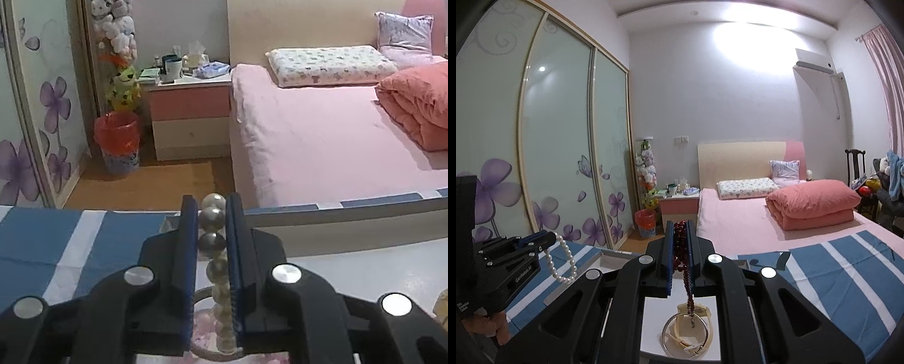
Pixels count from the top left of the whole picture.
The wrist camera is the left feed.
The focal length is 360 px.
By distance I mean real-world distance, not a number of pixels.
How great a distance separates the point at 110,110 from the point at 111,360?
2.098m

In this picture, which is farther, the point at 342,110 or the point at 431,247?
the point at 342,110

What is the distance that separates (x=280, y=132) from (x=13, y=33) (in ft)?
3.662

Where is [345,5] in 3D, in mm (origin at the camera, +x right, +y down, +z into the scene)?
(740, -1017, 1866)

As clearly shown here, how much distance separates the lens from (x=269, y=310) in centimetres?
7.6

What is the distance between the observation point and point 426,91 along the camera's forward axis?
1.053m

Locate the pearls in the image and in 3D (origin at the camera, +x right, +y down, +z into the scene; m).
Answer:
(214, 244), at (-0.003, 0.021, 0.117)

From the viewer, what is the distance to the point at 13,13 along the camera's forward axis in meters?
1.110

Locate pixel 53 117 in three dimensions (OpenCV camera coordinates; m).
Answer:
(-0.828, -0.291, 1.587)

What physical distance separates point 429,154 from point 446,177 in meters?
0.140

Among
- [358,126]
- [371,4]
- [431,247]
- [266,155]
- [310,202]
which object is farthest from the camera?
[371,4]

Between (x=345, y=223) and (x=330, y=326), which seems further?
(x=345, y=223)

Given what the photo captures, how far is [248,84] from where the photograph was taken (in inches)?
68.95

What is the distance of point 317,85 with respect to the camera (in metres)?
1.683

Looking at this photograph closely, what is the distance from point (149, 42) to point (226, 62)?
1.594 feet

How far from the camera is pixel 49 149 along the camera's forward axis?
1534mm

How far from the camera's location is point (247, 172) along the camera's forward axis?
4.074ft

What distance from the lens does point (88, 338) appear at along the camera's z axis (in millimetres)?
58
